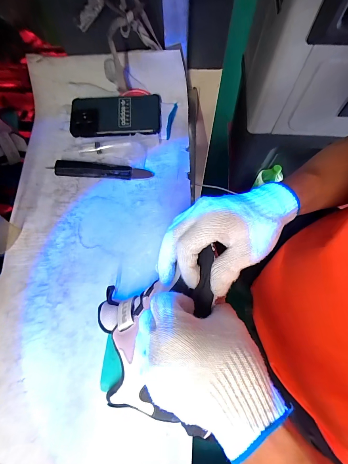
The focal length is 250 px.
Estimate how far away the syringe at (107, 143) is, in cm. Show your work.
Edges: (64, 152), (161, 137)
True span across the view: about 17.3 cm
Span in the image = sqrt((161 - 64)^2 + (152 - 137)^2) = 98 px
Depth = focal length * true span / span in the image = 250 * 17.3 / 98 = 44.1 cm
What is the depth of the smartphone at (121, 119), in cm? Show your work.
Edges: (70, 119), (161, 114)
True span across the view: about 16.5 cm
Span in the image = sqrt((161 - 70)^2 + (119 - 114)^2) = 91 px
Depth = focal length * true span / span in the image = 250 * 16.5 / 91 = 45.3 cm
